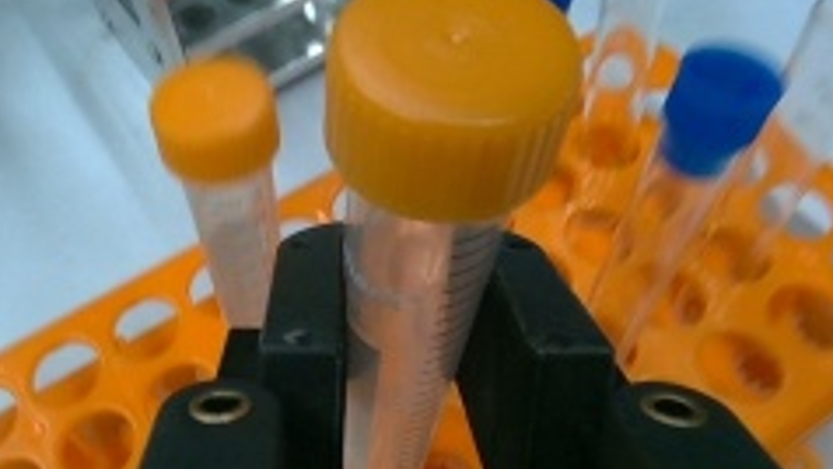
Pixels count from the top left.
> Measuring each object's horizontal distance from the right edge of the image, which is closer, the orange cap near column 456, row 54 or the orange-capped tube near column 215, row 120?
the orange cap
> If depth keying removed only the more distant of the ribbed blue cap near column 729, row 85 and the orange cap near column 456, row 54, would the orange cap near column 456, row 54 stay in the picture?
yes
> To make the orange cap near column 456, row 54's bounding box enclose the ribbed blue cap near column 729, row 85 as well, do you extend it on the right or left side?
right
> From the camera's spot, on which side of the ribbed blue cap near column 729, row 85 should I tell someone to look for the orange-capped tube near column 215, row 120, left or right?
left
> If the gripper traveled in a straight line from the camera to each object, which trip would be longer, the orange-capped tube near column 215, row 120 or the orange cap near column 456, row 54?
the orange-capped tube
